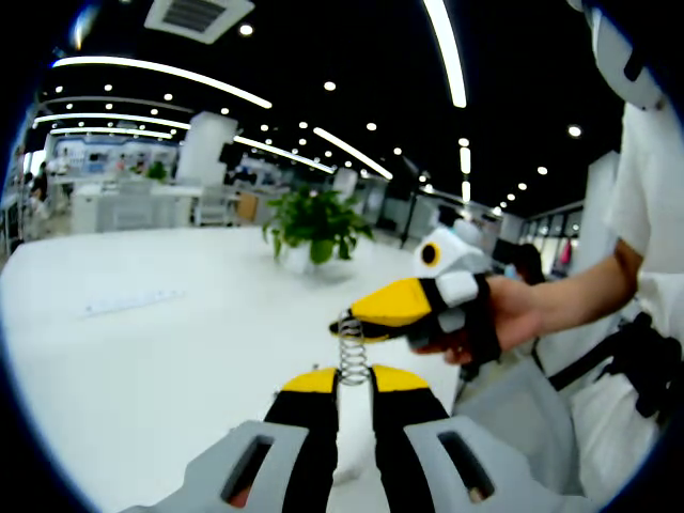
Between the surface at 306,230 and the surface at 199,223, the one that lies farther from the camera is the surface at 199,223.
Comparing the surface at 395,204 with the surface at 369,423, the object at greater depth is the surface at 395,204.
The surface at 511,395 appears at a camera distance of twenty-three centimetres.
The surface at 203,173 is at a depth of four hundred seventeen centimetres.
